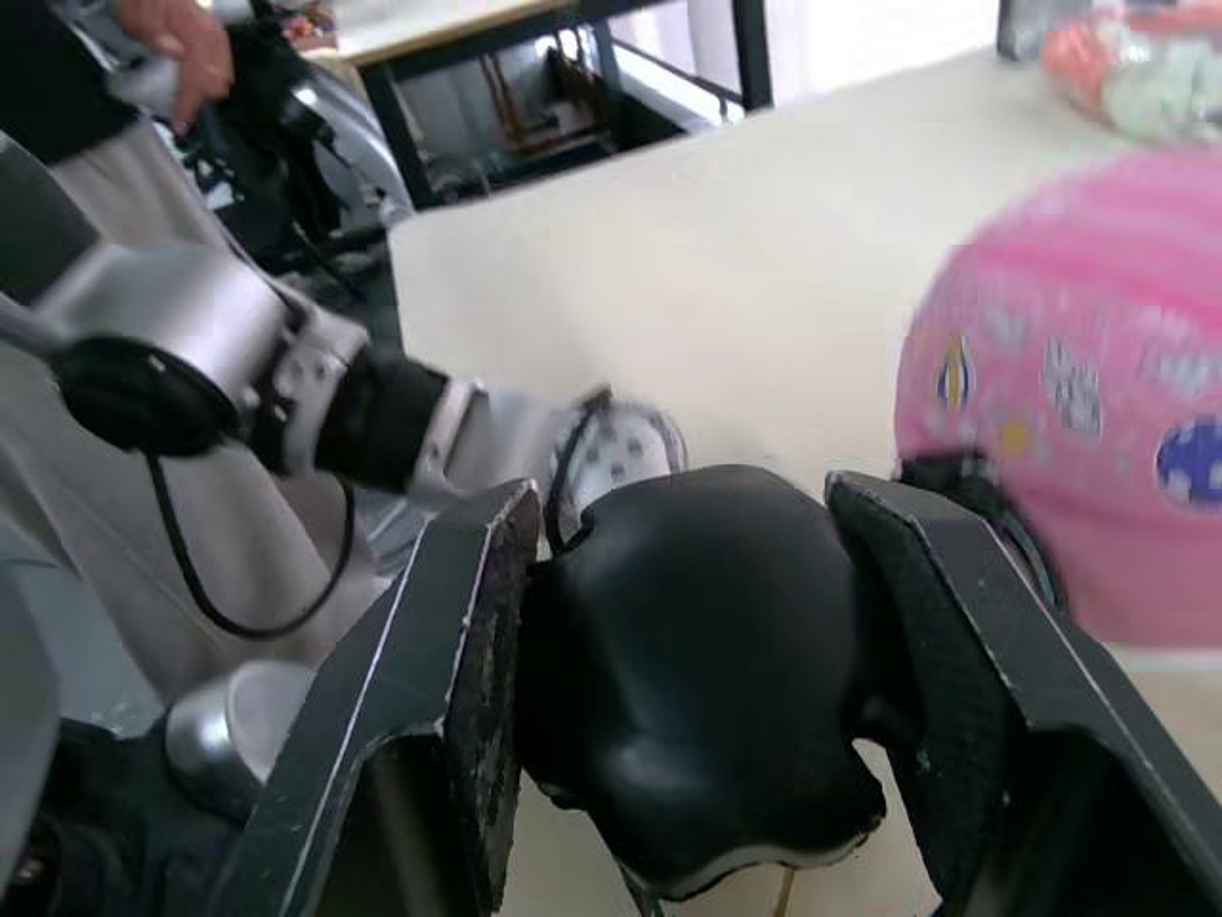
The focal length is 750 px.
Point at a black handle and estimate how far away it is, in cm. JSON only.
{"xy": [697, 686], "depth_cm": 7.0}
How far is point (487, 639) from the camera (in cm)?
7.2
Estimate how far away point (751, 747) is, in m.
0.068
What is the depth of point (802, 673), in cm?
7.0
